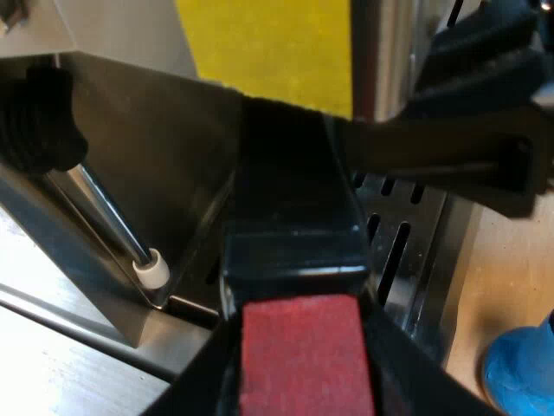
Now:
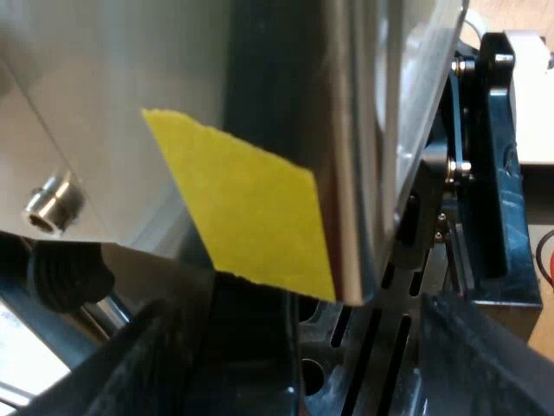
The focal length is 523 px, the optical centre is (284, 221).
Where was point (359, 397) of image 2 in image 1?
hidden
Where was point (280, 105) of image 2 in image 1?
out of view
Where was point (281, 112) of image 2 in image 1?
out of view
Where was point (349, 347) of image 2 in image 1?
hidden
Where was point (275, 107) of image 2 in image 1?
out of view
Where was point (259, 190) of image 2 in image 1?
out of view
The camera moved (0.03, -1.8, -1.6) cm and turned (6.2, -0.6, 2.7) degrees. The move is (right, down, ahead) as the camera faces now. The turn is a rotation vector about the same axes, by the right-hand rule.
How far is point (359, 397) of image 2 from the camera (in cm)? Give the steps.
In image 1: hidden, so can't triangulate
Estimated depth ≈ 25.0 cm
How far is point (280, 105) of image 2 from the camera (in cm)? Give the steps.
In image 1: out of view, so can't triangulate
Estimated depth ≈ 6.3 cm
